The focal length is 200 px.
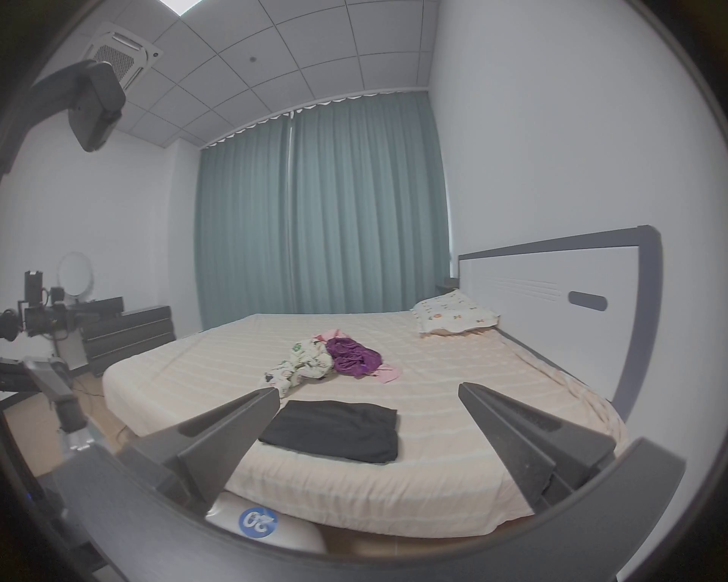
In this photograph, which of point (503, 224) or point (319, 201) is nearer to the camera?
point (503, 224)

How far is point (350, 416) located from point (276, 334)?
954 millimetres

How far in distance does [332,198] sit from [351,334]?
1.499 m

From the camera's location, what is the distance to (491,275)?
1.010m

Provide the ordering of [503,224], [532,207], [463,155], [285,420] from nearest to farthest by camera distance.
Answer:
[285,420] → [532,207] → [503,224] → [463,155]

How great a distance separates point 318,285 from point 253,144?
6.875 feet

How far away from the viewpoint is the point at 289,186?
1.984m

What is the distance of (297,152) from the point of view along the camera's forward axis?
1.922 meters

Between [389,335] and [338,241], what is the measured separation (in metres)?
1.265

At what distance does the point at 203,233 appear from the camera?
222.4 cm

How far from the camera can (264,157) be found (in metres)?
1.983

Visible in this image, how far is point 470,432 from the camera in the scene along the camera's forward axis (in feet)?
1.166

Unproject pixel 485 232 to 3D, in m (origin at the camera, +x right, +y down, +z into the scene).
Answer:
(0.776, -0.378, 1.100)

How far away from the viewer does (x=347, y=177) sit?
1.897 meters

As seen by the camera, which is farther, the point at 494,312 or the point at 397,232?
the point at 397,232

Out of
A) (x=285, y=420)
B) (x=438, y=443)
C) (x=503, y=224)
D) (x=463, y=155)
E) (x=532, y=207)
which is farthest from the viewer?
(x=463, y=155)

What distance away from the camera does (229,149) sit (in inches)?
80.53

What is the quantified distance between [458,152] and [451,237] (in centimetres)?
78.0

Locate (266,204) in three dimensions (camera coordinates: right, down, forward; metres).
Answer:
(-1.144, -1.028, 2.052)

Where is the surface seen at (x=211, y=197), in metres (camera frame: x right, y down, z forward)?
(-2.131, -1.323, 2.153)

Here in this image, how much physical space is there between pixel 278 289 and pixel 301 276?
1.100 ft

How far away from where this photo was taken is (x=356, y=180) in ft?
6.203

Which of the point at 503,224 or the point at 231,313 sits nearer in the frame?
the point at 503,224
